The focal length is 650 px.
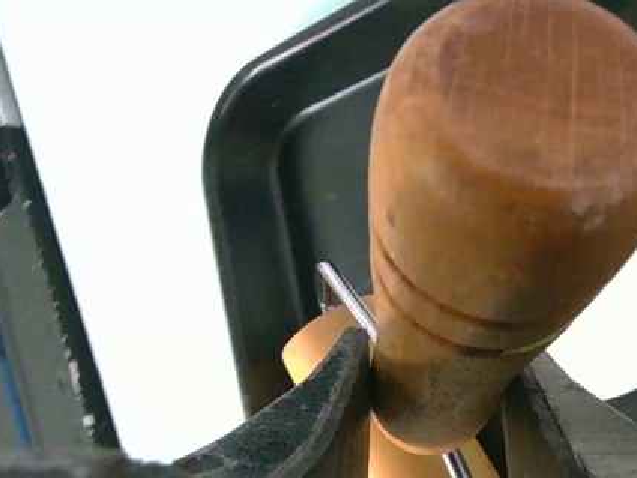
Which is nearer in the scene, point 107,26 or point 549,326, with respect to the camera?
point 549,326

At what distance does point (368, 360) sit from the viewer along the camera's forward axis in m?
0.12

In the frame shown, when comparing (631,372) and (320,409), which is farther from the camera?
(631,372)

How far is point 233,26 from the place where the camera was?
0.942 feet

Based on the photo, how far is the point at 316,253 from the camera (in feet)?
0.82

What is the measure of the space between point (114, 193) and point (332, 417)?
0.900ft

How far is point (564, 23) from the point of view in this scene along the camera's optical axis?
0.198ft

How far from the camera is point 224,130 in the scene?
25.3 centimetres

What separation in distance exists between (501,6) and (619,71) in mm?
13

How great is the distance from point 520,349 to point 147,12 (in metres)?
0.30

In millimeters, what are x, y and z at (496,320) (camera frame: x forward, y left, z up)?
(67, -19, -9)

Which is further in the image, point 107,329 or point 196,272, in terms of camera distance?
point 107,329

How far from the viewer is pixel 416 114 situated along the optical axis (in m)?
0.06

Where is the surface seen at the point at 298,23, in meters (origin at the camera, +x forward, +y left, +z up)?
(0.262, 0.007, 0.084)

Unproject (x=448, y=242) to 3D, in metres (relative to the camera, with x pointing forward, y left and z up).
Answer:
(0.061, -0.012, 0.000)

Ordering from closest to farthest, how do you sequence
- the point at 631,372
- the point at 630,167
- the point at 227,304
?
the point at 630,167 → the point at 631,372 → the point at 227,304

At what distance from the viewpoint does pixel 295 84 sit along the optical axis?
24.5cm

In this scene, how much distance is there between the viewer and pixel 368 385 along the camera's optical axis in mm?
111

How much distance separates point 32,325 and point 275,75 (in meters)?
0.23

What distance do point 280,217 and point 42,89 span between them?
0.20 metres

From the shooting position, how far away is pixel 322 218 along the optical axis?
250 millimetres

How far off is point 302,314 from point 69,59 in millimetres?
206

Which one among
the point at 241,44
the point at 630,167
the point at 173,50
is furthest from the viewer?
the point at 173,50
